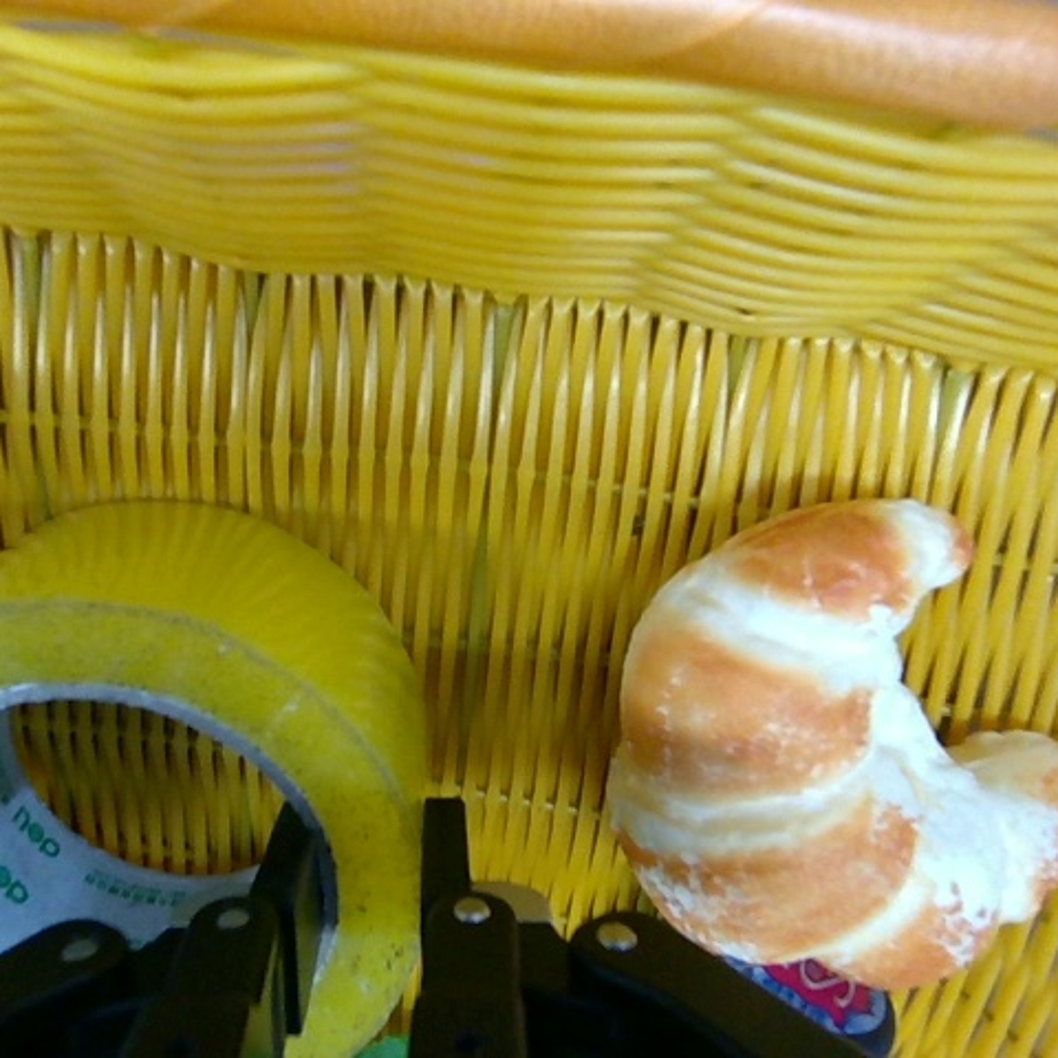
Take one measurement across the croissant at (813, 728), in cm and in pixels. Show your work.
Actual span ~ 8.8 cm
Edges: (712, 551), (954, 972)
Apparent span = sqrt((954 - 712)**2 + (972 - 551)**2) = 486 px
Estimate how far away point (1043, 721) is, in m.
0.17
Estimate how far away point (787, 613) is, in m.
0.14
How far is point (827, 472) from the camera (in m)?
0.16
